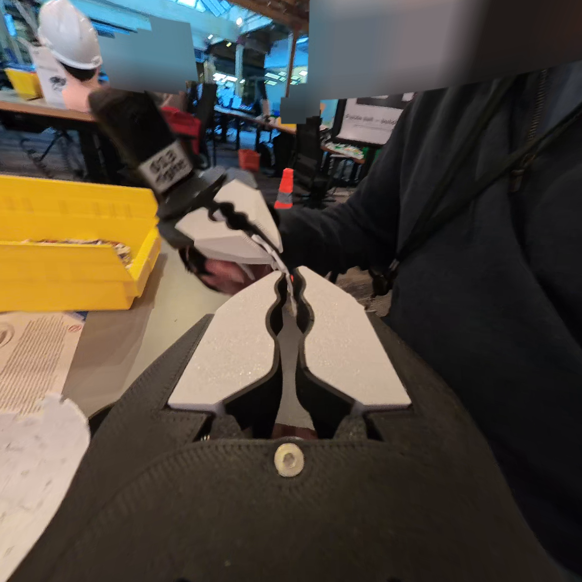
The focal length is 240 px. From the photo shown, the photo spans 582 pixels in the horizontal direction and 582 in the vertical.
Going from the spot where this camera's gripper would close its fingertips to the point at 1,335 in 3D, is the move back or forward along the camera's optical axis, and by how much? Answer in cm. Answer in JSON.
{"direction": "forward", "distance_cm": 12.8}

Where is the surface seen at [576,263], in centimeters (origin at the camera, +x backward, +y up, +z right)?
(-18.2, 2.0, 21.3)

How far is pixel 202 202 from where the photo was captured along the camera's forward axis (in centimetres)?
21.0

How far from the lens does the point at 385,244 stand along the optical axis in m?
0.41

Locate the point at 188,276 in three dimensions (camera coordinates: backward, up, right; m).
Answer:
(-0.416, 0.025, -0.175)

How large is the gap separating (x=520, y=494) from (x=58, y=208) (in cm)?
69.0

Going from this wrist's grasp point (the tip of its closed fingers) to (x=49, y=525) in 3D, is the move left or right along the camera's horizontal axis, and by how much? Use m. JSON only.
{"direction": "left", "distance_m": 0.044}

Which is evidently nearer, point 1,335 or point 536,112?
point 536,112

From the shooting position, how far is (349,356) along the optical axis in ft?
0.25

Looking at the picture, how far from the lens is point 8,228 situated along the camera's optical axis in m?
0.40

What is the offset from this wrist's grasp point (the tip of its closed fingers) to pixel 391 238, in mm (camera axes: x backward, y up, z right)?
(-258, 75, 165)

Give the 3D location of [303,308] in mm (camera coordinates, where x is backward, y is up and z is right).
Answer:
(-100, -7, 5)

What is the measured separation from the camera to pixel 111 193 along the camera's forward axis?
1.345 ft

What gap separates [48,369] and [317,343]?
0.32 m

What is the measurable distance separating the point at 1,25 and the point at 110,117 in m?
7.67

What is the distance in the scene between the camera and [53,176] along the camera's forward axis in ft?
8.31

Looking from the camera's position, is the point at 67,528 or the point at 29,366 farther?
the point at 29,366

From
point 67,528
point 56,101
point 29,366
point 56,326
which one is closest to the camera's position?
point 67,528

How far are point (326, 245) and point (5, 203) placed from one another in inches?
19.92

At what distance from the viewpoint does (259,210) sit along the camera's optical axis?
0.16 metres

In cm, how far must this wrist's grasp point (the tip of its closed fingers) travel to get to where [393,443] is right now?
10.1

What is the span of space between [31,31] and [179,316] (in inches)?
262.63

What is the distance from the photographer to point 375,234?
403 millimetres

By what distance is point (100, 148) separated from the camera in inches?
78.33

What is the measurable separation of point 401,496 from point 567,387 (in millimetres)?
237

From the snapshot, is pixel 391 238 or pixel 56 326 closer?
pixel 56 326

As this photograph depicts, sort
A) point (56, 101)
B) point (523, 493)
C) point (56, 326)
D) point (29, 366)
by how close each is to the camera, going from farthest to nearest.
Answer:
point (56, 101) > point (56, 326) > point (29, 366) > point (523, 493)
